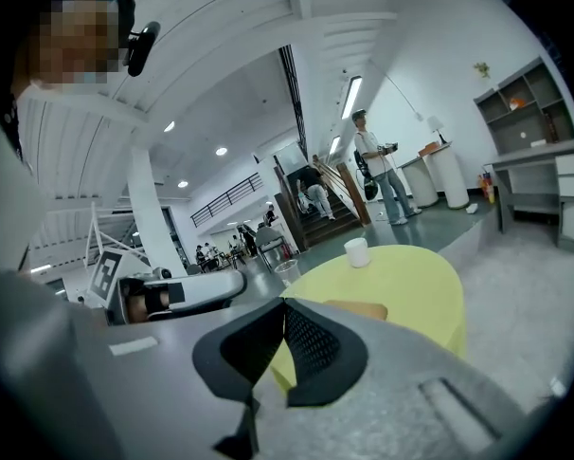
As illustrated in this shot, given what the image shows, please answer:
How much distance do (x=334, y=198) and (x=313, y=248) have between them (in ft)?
5.13

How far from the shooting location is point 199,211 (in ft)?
23.66

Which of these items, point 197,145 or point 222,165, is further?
point 222,165

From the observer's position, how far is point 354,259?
49.6cm

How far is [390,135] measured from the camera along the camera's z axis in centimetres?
210.8

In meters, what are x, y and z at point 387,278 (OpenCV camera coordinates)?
(0.294, 0.142, 0.356)

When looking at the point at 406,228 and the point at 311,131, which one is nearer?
the point at 406,228

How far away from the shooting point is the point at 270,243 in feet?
8.69

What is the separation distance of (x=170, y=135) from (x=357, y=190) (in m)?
6.33

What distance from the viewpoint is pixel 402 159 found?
2.17 m

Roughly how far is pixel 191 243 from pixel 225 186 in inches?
143.02

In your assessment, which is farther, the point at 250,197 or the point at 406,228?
the point at 250,197

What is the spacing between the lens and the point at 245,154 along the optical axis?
702.2cm

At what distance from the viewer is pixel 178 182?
6364mm

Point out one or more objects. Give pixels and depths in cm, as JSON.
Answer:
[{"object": "container", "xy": [360, 309], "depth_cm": 23.6}]

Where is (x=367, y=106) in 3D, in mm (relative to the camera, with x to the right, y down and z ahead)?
(1702, -2580, 2189)

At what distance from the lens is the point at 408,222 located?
169.6 centimetres

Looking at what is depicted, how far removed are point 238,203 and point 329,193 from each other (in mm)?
4765
